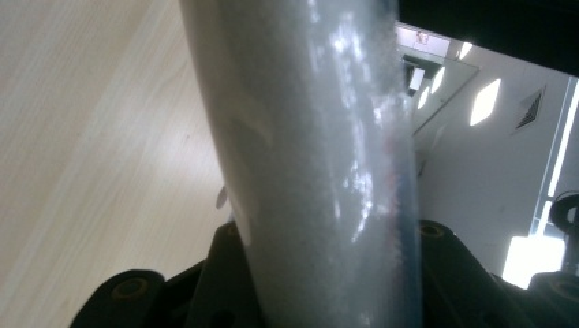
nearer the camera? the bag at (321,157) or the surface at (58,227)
That would be the bag at (321,157).
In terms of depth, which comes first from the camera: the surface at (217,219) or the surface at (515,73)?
That's the surface at (217,219).
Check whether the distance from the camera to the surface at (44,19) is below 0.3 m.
yes
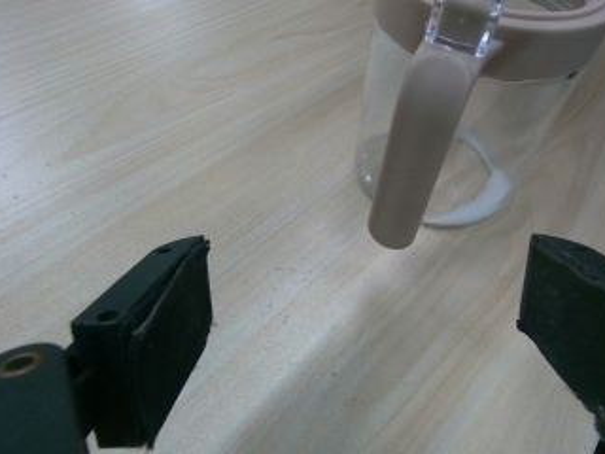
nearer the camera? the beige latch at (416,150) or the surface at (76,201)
That would be the beige latch at (416,150).
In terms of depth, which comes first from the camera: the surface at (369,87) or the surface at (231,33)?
That's the surface at (369,87).
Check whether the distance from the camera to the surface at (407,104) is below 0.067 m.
no
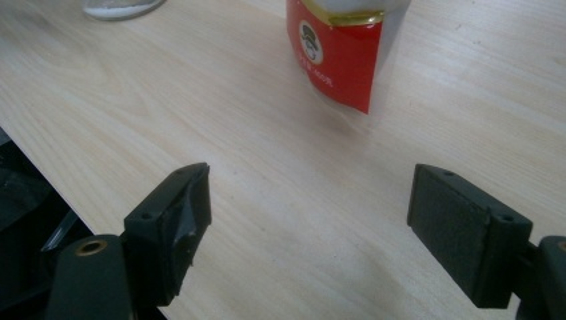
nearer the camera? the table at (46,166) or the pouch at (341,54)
That would be the pouch.
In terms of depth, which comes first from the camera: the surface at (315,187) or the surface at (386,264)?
That's the surface at (386,264).
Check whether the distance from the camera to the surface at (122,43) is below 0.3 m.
yes
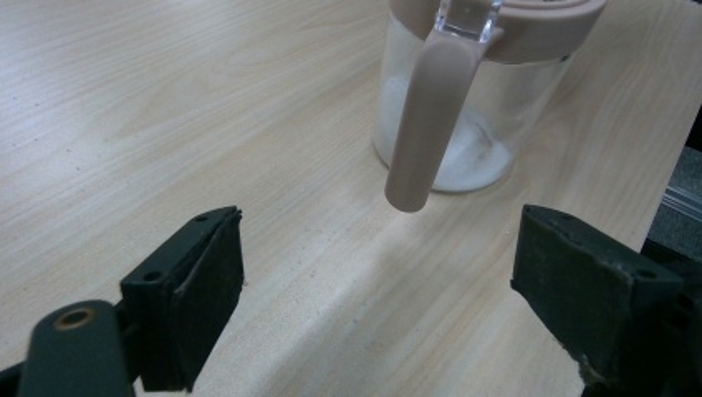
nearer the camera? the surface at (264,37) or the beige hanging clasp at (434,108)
That would be the beige hanging clasp at (434,108).
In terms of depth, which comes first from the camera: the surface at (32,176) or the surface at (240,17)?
That's the surface at (32,176).
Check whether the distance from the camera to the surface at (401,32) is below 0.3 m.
yes
